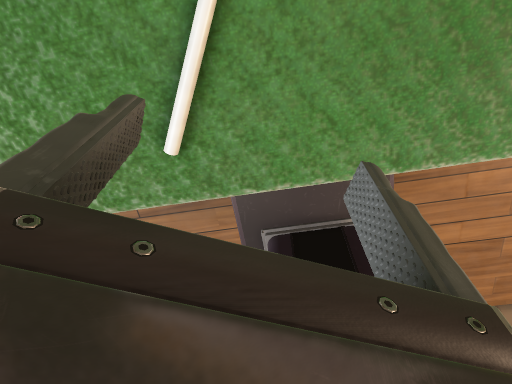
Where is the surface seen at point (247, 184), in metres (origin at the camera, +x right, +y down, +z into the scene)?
(-0.007, -0.007, 0.314)

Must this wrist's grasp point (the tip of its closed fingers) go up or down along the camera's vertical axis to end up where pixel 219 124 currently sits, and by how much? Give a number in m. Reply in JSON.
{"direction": "up", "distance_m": 0.033}

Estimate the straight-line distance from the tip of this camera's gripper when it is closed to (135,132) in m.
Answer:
0.057

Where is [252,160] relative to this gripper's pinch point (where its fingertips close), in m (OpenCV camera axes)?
(0.000, -0.006, 0.119)

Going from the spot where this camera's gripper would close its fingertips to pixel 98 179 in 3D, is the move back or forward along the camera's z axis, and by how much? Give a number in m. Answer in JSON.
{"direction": "back", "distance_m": 0.053}

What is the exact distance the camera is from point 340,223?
2.946ft

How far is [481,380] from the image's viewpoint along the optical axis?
0.063m

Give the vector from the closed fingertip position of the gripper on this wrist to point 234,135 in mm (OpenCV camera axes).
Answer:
(-15, -25, 108)

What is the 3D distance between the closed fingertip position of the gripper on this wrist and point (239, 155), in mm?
117

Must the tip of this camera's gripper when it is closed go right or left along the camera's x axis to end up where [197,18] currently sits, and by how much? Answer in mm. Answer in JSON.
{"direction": "left", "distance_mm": 37}

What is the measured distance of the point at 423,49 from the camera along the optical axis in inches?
10.20

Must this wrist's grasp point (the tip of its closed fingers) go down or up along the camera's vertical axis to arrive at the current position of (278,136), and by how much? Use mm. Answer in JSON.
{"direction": "up", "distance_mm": 24}

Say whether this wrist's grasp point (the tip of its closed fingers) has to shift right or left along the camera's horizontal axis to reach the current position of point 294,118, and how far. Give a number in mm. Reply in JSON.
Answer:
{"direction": "right", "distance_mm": 33}

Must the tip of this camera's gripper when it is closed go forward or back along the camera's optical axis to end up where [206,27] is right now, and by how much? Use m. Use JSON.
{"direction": "forward", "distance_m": 0.059}

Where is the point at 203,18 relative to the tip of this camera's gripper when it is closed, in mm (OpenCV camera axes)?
(-32, -95, 55)

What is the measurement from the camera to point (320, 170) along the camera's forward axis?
30.7 cm

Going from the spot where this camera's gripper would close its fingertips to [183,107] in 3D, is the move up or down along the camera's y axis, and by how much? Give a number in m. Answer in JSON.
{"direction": "up", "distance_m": 0.043}

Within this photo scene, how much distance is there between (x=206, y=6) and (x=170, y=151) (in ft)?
0.357
